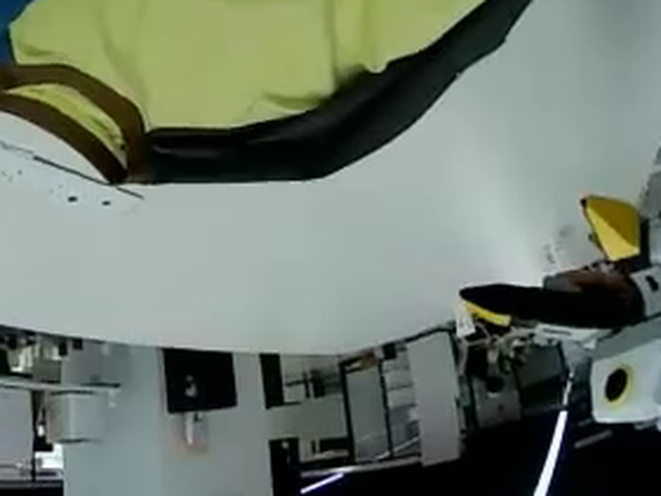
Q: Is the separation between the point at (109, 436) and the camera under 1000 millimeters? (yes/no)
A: no
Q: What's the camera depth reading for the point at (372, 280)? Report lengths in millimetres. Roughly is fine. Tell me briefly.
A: Close to 934 millimeters.
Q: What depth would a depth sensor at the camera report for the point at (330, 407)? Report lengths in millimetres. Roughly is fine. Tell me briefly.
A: Roughly 6476 millimeters.
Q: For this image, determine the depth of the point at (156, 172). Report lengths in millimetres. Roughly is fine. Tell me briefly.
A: Roughly 360 millimeters from the viewpoint.
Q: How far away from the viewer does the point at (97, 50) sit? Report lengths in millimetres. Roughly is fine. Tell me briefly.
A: Maybe 252 millimeters.
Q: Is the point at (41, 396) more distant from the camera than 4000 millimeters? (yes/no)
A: no
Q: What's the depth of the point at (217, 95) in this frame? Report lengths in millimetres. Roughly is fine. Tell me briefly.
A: Maybe 324 millimeters.
